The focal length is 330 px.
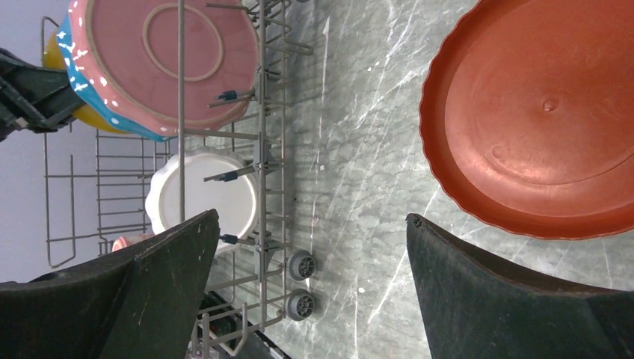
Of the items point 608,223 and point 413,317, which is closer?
point 608,223

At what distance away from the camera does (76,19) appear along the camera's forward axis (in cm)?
29.4

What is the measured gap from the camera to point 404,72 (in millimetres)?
300

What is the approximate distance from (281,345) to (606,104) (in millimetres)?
434

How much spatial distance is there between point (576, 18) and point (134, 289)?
0.273 metres

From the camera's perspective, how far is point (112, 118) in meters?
0.355

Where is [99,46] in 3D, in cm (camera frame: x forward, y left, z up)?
(29.6, 20.7, 12.1)

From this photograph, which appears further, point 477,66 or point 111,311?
point 477,66

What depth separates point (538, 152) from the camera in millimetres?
219

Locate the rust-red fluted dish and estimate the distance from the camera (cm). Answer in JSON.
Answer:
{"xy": [538, 120], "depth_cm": 21.8}

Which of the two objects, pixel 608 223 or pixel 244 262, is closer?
pixel 608 223

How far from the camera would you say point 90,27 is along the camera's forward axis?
293 mm

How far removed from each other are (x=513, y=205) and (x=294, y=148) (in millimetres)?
265

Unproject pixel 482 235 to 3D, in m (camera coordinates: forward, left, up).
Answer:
(0.247, -0.122, -0.044)

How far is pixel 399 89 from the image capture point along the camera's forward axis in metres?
0.303

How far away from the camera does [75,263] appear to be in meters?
0.708

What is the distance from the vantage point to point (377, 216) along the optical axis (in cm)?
32.2

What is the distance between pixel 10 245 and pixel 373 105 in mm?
773
